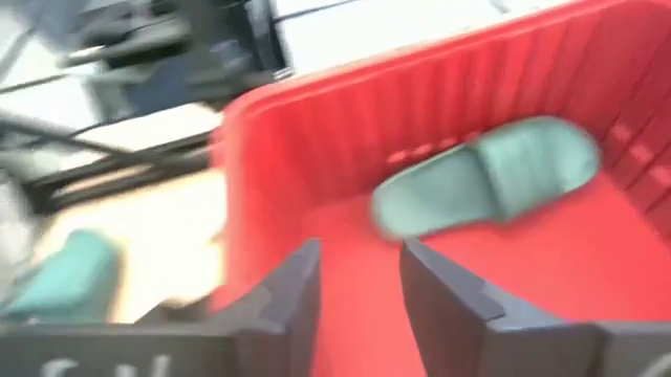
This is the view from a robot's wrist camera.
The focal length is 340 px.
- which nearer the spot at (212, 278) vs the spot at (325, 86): The spot at (325, 86)
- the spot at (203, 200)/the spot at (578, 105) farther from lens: The spot at (203, 200)
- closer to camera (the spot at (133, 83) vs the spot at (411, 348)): The spot at (411, 348)
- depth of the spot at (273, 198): 35.1 centimetres
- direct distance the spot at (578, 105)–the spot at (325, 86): 29.3 centimetres
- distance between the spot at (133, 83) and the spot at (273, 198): 73.6 centimetres
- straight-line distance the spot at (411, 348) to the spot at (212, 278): 27.0 centimetres
